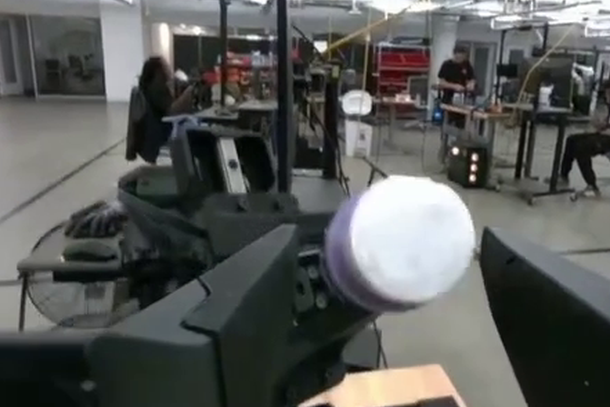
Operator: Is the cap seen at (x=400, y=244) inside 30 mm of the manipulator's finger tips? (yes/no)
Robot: yes
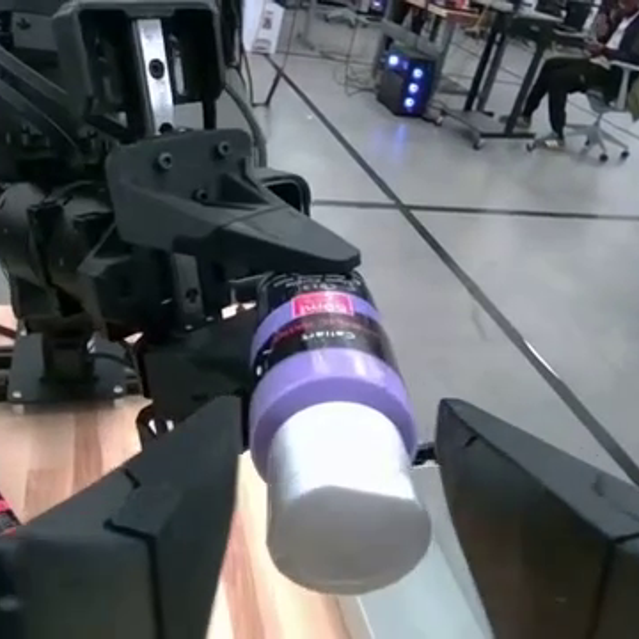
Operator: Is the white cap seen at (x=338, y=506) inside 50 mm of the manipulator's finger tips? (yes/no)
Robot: yes
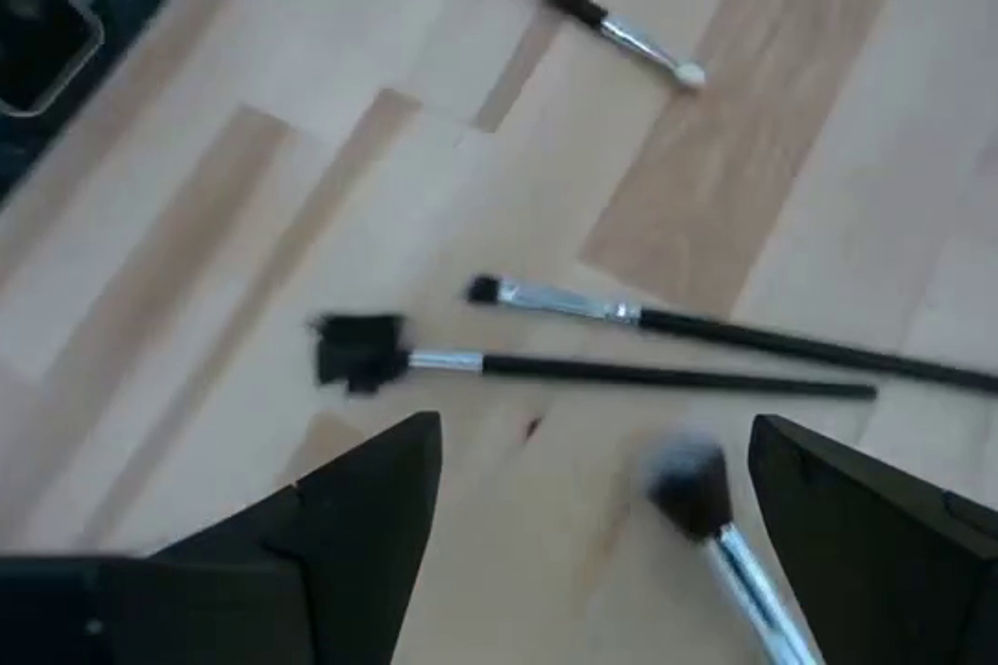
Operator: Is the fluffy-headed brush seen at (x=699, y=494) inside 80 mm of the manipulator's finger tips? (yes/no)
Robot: yes
